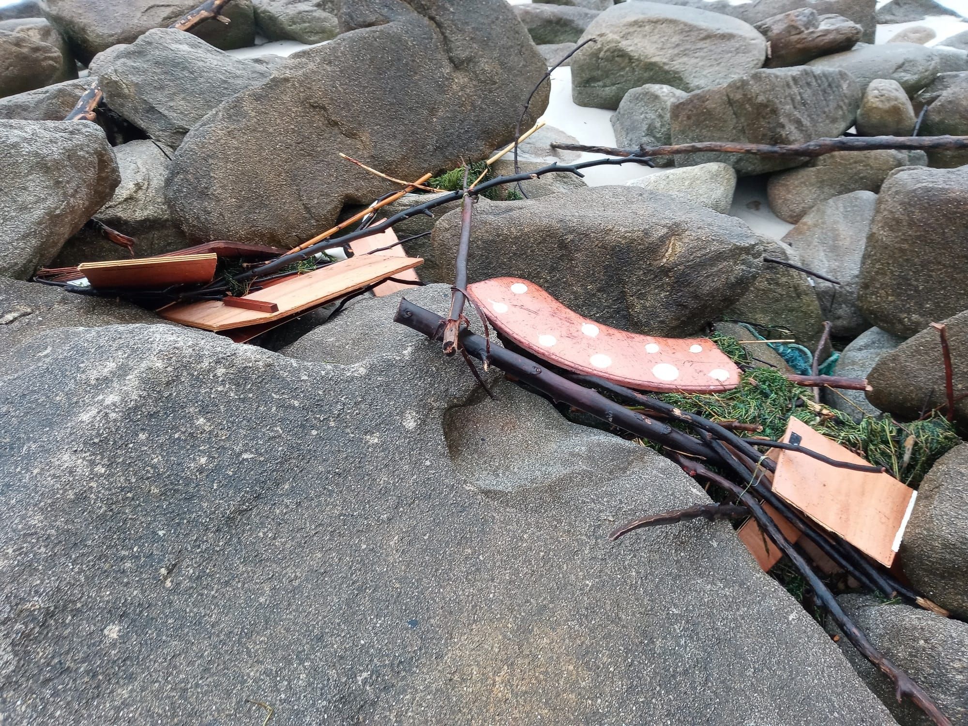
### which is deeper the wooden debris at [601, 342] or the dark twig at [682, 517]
the wooden debris

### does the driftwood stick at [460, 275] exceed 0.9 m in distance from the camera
yes

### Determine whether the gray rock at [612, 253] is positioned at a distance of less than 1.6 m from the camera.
no

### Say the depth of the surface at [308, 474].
1.34 m

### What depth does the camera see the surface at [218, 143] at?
2.51 m

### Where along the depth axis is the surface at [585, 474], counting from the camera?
1.47 m

